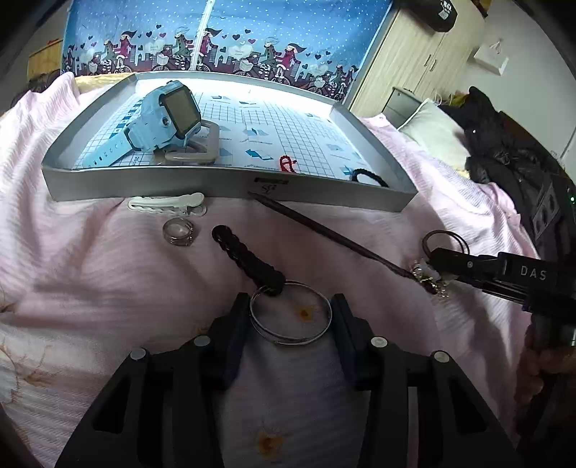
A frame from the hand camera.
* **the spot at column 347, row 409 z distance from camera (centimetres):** 8
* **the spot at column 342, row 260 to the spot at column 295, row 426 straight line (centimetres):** 10
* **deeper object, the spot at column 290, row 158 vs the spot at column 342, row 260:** spot at column 290, row 158
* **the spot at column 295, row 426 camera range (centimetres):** 7
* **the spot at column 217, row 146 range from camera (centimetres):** 14
